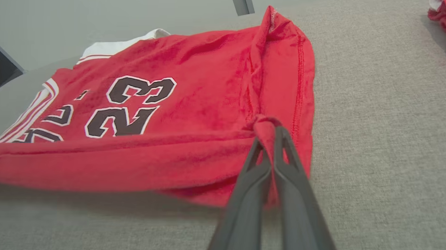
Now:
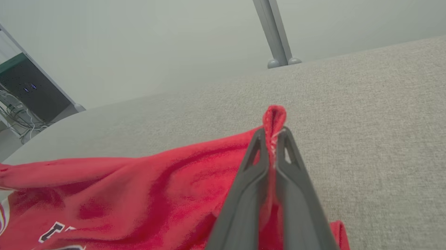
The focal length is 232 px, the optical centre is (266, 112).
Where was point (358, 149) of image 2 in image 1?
[313, 45]
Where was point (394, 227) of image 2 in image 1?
[333, 73]
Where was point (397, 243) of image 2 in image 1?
[335, 79]
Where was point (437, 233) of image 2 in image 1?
[357, 72]
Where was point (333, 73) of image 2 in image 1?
[294, 11]
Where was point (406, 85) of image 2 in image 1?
[344, 13]
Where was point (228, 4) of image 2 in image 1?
out of view
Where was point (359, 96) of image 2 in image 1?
[313, 21]
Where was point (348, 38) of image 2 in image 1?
[304, 1]
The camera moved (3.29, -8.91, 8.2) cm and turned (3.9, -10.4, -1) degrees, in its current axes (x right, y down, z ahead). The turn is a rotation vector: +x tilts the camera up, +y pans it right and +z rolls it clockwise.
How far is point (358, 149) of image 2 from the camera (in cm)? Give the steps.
Same point in image 1: (313, 45)
Lens distortion: small
With the camera's turn undone = (313, 45) rotated by (-3.9, 10.4, 1) degrees = (359, 60)
Parallax in y = 60 - 149 = -89 px
Pixels from centre = 60 - 112 = -52 px
Depth = (focal length * move down - pixels from centre * move ahead) / parallax = (232 * (-8.91) - (-52) * 8.2) / (-89) = (-2067.12 - (-426.4)) / (-89) = -1640.72 / (-89) = 18.4 cm
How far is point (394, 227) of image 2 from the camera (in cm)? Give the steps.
Same point in image 1: (333, 73)
Lens distortion: small
With the camera's turn undone = (333, 73) rotated by (-3.9, 10.4, 1) degrees = (381, 88)
Parallax in y = 88 - 227 = -139 px
Pixels from centre = 88 - 112 = -24 px
Depth = (focal length * move down - pixels from centre * move ahead) / parallax = (232 * (-8.91) - (-24) * 8.2) / (-139) = (-2067.12 - (-196.8)) / (-139) = -1870.32 / (-139) = 13.5 cm
